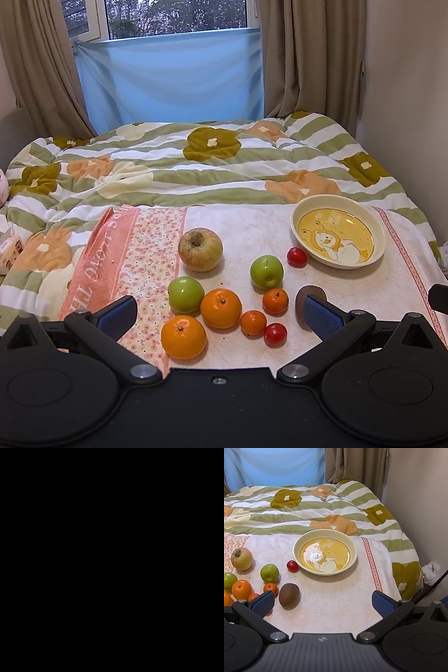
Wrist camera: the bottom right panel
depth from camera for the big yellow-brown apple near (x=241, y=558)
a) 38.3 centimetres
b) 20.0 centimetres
a)
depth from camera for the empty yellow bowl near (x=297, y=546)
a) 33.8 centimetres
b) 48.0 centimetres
b)
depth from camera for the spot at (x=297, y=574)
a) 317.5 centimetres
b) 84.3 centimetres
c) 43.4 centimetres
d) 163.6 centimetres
c)
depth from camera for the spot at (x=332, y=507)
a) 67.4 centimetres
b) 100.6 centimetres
b)
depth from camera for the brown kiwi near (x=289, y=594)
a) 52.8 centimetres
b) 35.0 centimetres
b)
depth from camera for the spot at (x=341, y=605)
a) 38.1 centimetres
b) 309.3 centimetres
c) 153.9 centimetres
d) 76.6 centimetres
a)
